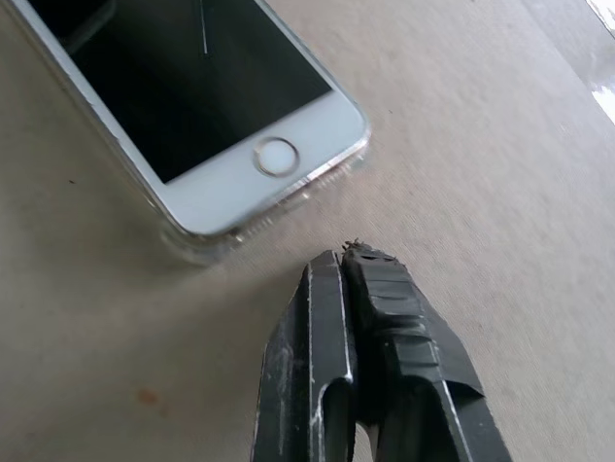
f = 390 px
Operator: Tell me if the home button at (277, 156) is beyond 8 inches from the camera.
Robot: No
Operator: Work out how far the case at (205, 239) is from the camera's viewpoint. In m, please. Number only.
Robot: 0.083
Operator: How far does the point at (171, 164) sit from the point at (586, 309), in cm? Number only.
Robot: 13.5
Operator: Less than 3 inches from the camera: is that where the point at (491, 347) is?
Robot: No
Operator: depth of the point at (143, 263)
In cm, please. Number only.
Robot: 9.0
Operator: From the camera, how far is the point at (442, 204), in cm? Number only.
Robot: 12.2
